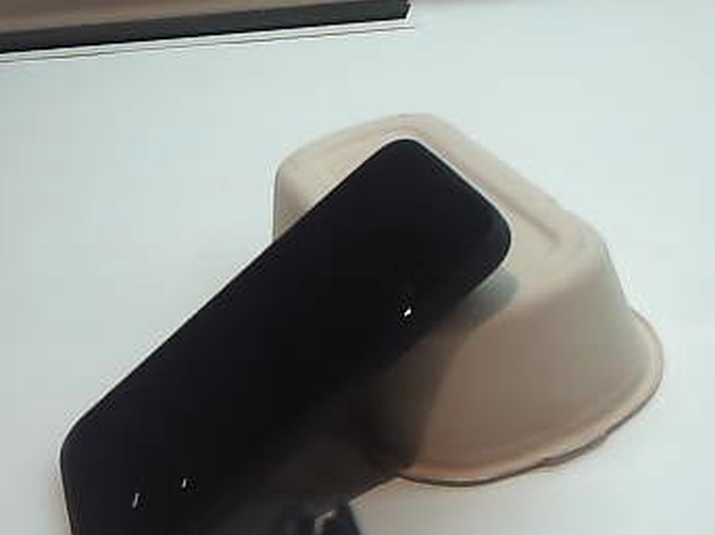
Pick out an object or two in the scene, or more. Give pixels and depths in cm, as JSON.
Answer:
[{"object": "phone", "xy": [282, 375], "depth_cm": 29.7}]

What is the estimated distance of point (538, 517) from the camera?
0.288 metres

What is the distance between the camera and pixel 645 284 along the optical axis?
14.46 inches

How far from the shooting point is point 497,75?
1.796 ft

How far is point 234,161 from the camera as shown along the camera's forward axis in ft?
1.693

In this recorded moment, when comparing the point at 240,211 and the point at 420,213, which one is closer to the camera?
the point at 420,213

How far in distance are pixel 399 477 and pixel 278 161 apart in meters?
0.239

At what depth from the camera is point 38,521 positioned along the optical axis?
0.325 metres

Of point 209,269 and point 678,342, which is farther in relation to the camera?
point 209,269

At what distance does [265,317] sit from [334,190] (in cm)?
5.2

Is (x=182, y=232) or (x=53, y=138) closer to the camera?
(x=182, y=232)

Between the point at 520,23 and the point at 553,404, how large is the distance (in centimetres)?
37.2

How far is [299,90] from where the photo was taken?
1.903 feet

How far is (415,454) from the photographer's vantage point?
0.310 m

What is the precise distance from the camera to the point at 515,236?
31.9cm

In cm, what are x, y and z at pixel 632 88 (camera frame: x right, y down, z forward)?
(15.0, -9.8, 50.5)

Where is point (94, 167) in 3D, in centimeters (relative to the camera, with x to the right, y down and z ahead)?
(-14.7, -5.7, 53.8)

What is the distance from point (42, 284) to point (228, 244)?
3.36 inches
